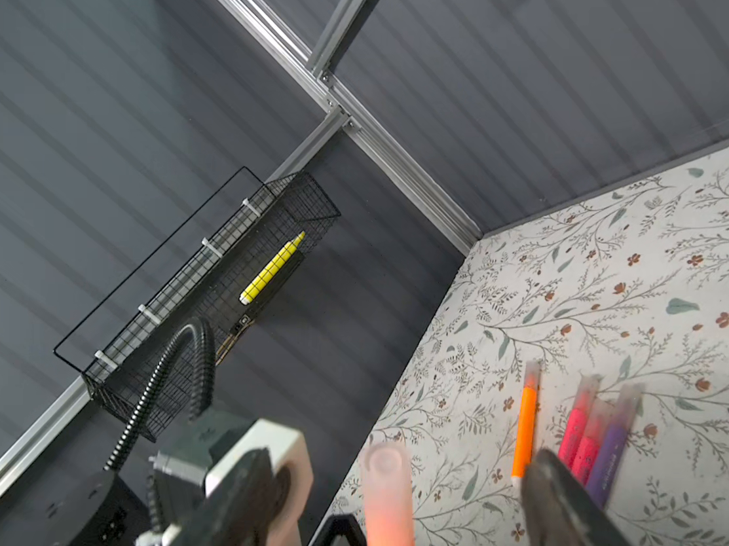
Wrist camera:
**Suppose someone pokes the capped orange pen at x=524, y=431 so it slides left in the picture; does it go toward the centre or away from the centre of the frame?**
toward the centre

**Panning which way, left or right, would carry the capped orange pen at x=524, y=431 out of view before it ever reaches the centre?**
left

